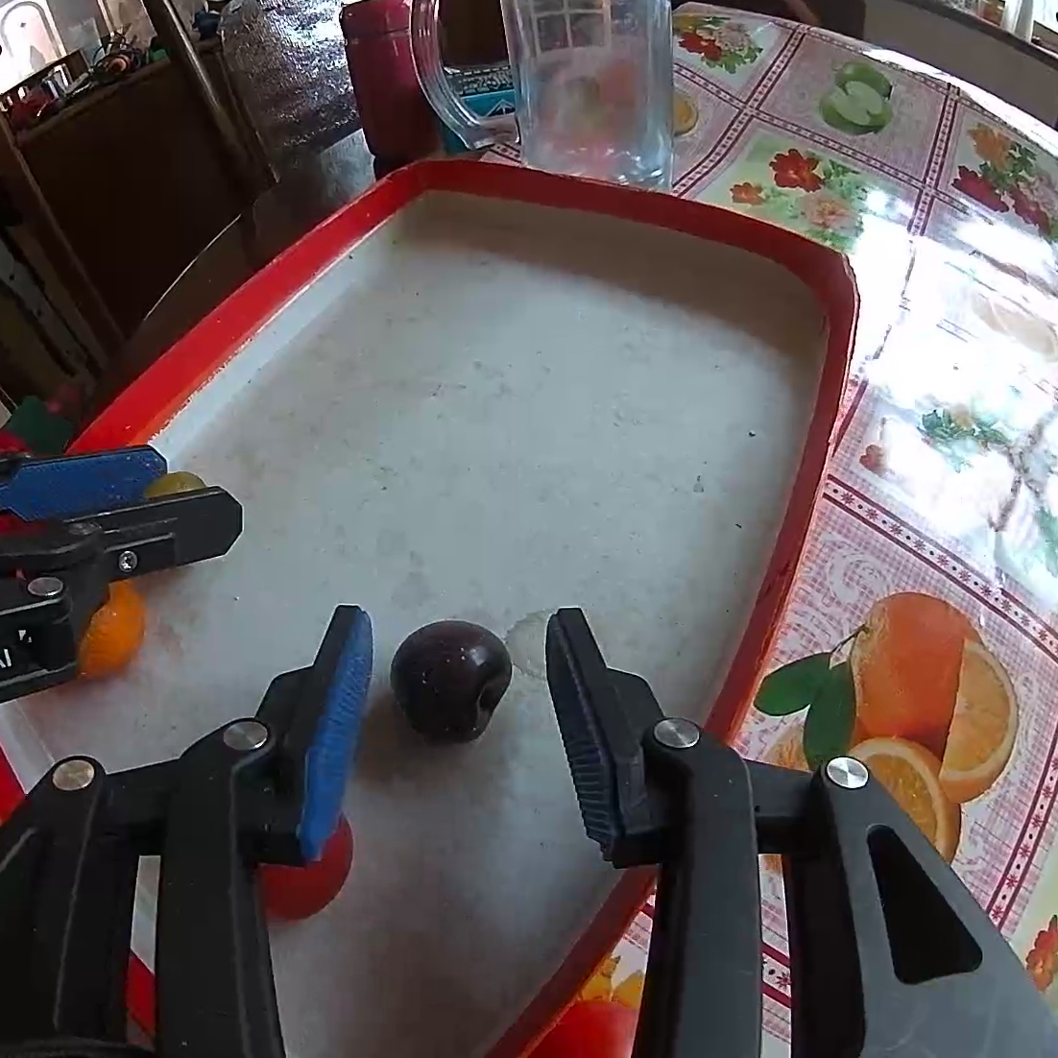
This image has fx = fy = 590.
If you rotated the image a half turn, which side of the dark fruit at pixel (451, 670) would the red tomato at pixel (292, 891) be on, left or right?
right
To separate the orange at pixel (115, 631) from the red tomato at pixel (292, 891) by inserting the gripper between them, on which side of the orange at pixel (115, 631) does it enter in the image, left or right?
right
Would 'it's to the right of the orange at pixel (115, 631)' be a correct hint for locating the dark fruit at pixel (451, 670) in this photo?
yes
